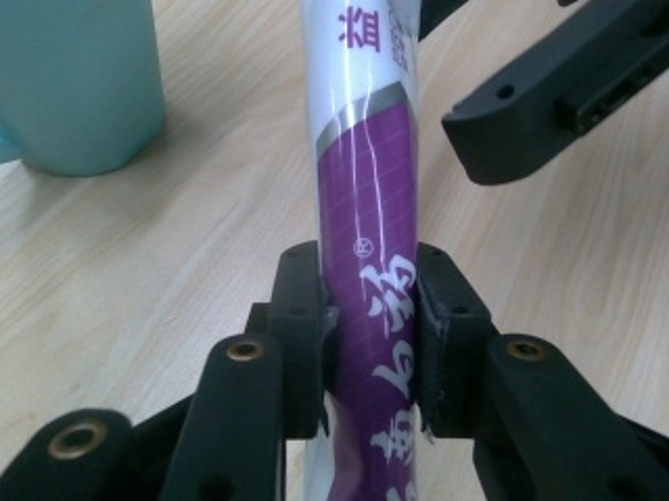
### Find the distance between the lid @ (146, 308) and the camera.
can't see any lid

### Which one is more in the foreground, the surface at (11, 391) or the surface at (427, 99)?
the surface at (11, 391)

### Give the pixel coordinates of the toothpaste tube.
(366, 209)

